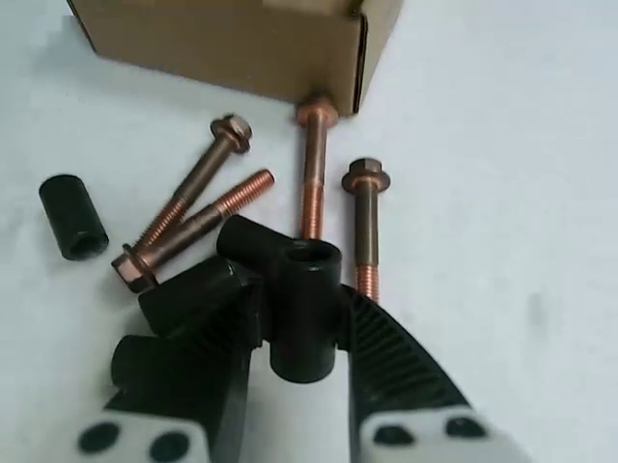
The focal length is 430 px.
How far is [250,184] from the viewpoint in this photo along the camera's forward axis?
190 mm

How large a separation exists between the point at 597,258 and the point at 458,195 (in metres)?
0.060

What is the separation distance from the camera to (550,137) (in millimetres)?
211

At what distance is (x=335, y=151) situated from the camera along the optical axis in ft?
0.685

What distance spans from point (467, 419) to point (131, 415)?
0.059 meters

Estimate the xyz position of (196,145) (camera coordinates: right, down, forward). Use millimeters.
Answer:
(-59, -42, 212)

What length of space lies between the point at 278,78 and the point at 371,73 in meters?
0.049

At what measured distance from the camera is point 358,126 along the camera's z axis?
8.53 inches

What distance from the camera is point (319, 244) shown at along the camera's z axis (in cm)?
12.0

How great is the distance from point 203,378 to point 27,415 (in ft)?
0.344

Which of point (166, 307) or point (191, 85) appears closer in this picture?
point (166, 307)

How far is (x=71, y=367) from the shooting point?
160 mm

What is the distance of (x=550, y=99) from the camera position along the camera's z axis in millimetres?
223

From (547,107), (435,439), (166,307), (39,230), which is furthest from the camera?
(547,107)

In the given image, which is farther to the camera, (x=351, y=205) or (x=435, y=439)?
(x=351, y=205)

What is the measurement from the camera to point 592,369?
15.6 centimetres

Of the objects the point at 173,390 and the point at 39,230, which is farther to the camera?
the point at 39,230

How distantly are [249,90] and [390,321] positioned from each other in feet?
0.519

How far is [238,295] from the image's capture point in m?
0.120

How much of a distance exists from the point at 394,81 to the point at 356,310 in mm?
156

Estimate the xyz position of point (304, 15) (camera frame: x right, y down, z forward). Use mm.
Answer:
(-6, -88, 178)

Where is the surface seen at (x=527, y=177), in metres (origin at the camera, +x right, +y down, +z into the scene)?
(0.096, -0.025, 0.200)

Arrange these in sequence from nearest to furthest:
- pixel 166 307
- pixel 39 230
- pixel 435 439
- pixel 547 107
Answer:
pixel 435 439 → pixel 166 307 → pixel 39 230 → pixel 547 107
